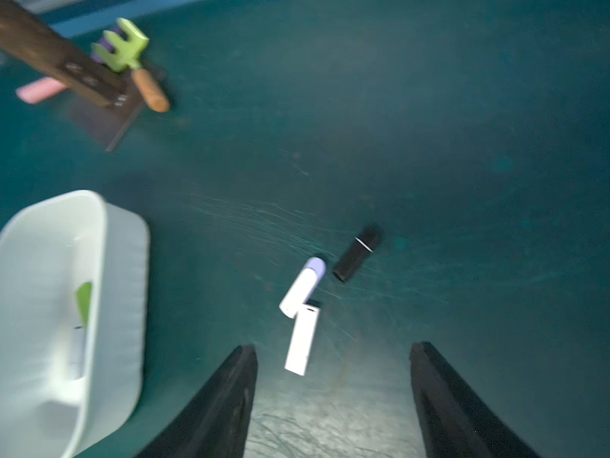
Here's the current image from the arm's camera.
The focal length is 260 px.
Operator: Tell me the distance from the viewpoint to point 79,107. I need it in centimetres. No need to be exact.
Robot: 47
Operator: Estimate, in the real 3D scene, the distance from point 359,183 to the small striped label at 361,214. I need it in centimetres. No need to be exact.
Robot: no small striped label in this image
Operator: Locate the counter with one point.
Robot: 516,159
